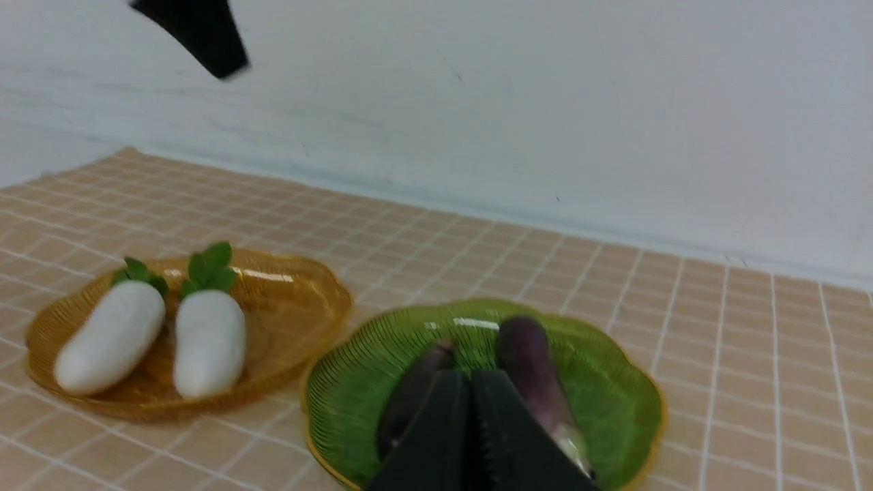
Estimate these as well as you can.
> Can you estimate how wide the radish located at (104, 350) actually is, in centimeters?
Roughly 5.2 cm
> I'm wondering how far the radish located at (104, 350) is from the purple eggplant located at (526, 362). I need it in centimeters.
Roughly 30.9 cm
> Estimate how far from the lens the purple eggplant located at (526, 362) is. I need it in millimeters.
Roughly 456 mm
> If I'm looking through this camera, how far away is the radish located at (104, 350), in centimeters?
Roughly 45.5 cm
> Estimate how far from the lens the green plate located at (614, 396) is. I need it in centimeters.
Roughly 45.8 cm
